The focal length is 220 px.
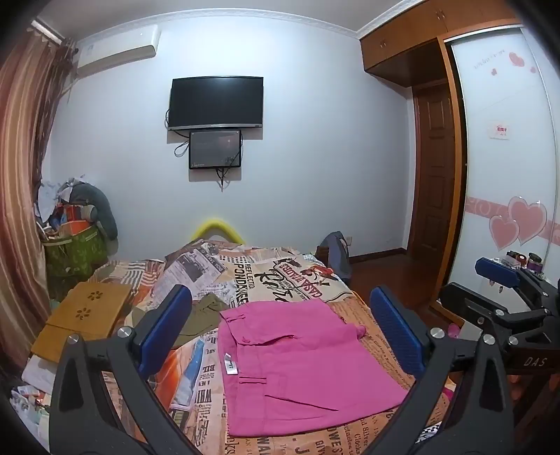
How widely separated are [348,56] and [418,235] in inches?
83.20

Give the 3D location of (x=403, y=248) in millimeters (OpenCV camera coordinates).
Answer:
(1540, 286, 2385)

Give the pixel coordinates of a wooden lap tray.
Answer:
[84,315]

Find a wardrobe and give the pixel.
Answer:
(507, 158)

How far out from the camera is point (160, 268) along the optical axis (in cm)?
100.6

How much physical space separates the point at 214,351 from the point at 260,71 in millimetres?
1908

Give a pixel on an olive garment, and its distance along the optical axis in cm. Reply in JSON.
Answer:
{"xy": [199, 315], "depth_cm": 60.6}

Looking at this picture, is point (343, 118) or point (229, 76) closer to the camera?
point (229, 76)

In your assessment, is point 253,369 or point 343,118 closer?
point 253,369

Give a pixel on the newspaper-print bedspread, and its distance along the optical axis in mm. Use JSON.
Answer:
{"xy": [280, 277], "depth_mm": 828}

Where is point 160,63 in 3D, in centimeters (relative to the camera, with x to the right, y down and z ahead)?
(-101.5, -136.7, 120.1)

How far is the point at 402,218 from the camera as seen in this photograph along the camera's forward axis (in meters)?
2.306

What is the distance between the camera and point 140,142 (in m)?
1.353

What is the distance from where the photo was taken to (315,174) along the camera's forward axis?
72.63 inches

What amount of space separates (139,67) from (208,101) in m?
0.803

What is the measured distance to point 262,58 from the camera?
1.442m

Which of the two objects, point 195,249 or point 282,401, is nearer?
point 282,401

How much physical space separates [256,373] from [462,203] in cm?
147.0

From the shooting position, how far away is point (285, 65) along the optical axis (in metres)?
1.512

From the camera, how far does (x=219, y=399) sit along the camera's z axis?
25.7 centimetres

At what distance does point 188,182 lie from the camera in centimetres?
155.7
